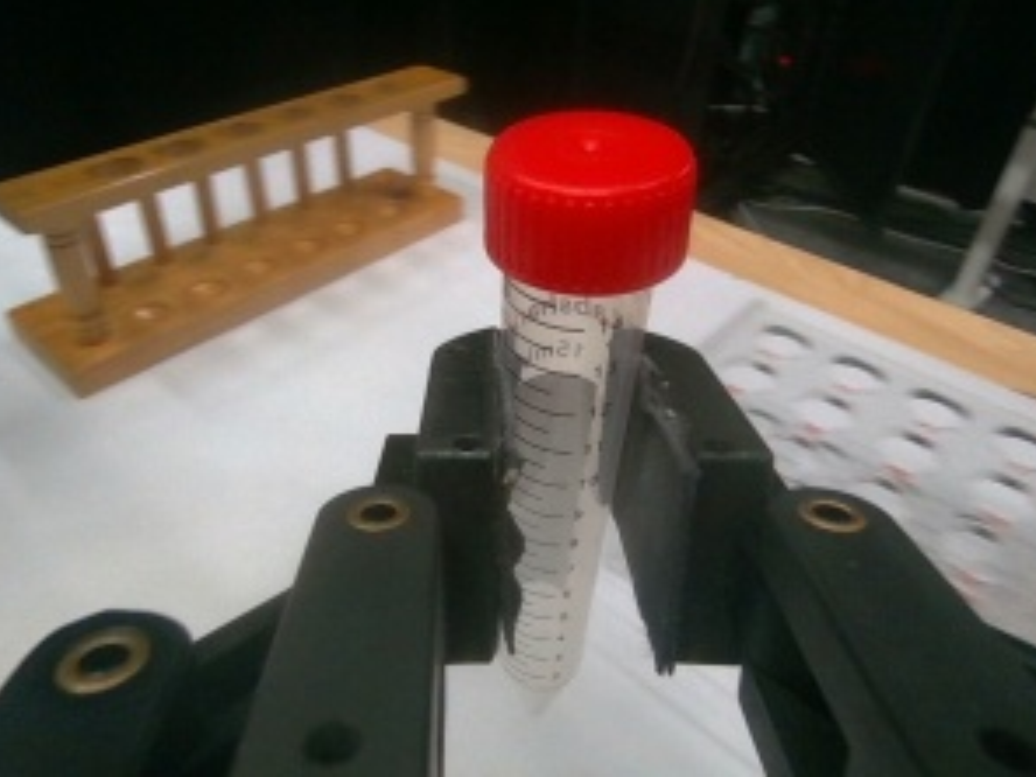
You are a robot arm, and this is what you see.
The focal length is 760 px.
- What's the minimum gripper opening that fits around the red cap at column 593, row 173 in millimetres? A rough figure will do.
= 16
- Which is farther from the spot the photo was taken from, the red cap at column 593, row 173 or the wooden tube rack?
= wooden tube rack
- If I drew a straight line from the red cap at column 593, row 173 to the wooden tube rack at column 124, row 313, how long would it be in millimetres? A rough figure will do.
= 336
